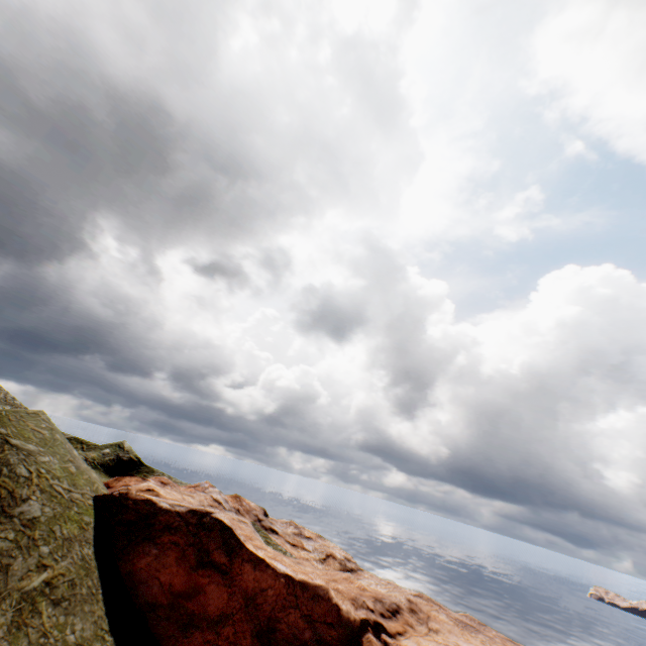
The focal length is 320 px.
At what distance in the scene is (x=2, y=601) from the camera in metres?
16.5

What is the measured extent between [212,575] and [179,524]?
15.2ft

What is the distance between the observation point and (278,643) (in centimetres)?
2403

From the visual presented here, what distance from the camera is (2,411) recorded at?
2553 centimetres

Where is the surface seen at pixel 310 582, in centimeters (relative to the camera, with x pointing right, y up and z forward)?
(-109, -2241, 2784)

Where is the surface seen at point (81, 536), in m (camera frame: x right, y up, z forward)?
(-16.73, -14.78, 22.36)

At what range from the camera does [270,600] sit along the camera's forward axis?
24.9m

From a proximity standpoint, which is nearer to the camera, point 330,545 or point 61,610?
point 61,610

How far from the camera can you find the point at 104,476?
39.1 m

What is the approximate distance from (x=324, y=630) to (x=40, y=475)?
25.2m

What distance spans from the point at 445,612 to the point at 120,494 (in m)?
40.2

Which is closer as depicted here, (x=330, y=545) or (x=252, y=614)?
(x=252, y=614)

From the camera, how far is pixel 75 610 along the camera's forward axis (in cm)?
1872

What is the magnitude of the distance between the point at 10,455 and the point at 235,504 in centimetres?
2510

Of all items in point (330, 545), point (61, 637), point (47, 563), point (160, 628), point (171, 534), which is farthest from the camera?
point (330, 545)

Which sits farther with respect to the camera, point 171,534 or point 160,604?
point 171,534

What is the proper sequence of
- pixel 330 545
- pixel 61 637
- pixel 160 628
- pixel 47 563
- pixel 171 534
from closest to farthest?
pixel 61 637 → pixel 47 563 → pixel 160 628 → pixel 171 534 → pixel 330 545

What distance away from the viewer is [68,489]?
24.2 m

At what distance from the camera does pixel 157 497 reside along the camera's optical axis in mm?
28250

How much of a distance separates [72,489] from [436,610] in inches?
1652

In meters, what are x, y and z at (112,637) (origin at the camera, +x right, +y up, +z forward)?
(-12.64, -18.89, 19.41)

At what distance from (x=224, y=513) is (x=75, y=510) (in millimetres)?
16446

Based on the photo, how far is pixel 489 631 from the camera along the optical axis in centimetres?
4141
